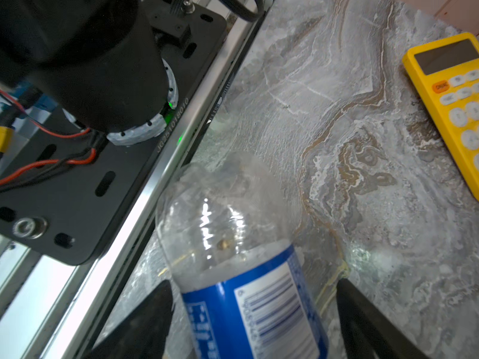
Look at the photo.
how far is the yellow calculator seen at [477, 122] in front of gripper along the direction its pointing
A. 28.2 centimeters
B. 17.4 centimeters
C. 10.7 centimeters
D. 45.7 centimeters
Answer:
C.
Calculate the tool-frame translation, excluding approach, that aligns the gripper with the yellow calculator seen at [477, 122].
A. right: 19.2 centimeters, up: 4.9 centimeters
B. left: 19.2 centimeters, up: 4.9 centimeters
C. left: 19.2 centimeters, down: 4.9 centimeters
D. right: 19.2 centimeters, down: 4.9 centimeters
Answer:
A.
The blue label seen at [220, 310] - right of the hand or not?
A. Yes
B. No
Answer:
B.
